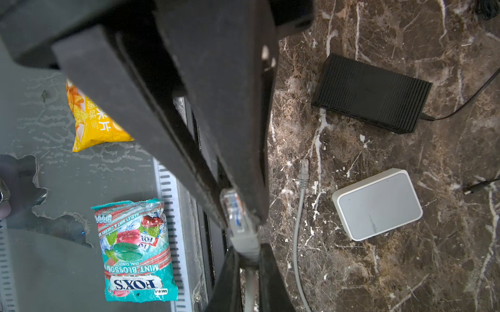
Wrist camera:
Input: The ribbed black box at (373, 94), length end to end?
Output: 14.1 cm.
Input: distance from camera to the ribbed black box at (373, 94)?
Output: 24.3 cm.
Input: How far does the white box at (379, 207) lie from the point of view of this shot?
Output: 25.2 cm.
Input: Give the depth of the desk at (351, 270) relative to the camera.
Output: 28.1 cm.
